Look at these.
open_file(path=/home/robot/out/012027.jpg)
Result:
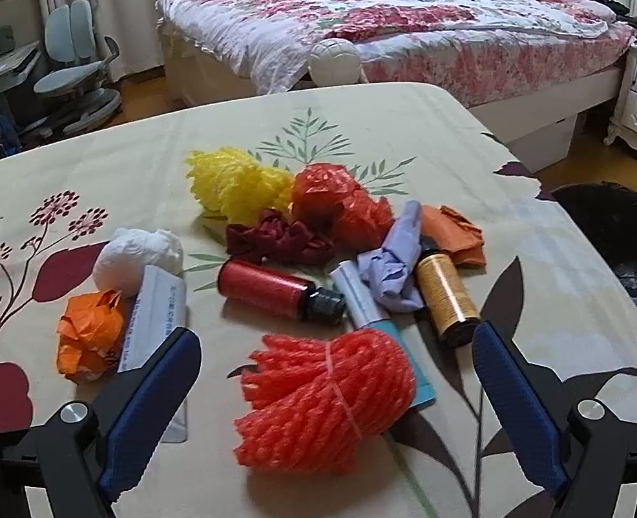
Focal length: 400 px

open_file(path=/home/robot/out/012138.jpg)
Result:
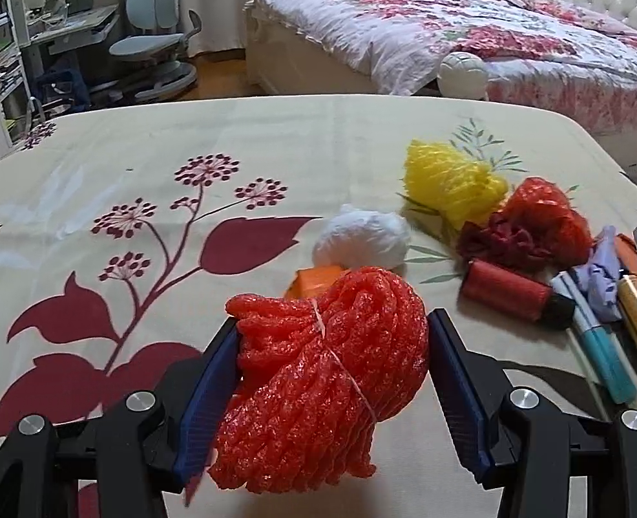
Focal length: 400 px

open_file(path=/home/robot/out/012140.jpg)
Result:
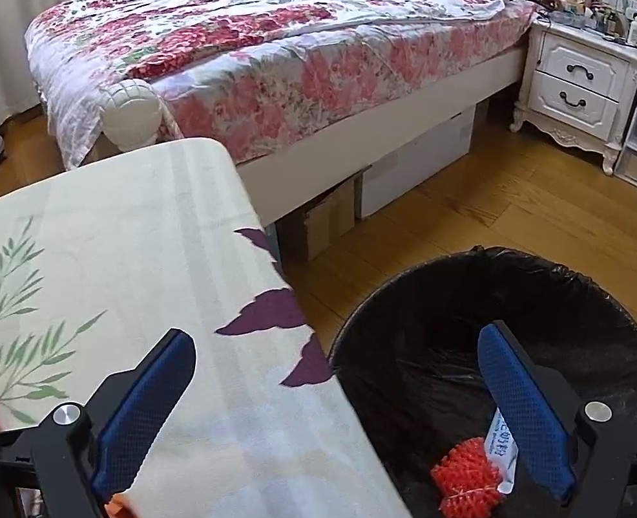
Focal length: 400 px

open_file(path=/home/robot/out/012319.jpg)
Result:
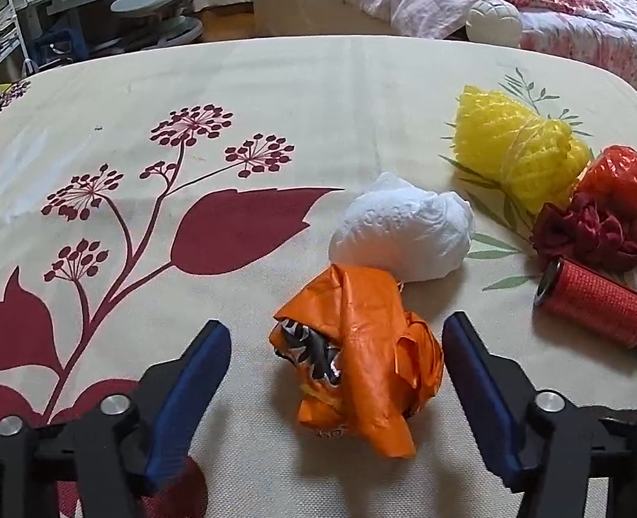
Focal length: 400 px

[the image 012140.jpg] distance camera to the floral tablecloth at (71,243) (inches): 10
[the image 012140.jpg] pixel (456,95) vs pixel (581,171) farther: pixel (581,171)
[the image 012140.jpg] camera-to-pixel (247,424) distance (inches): 7
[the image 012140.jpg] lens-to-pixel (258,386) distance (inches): 7
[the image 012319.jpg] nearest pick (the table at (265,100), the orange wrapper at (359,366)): orange wrapper
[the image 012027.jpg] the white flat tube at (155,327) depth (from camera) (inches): 8
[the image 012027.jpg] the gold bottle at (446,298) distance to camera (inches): 8
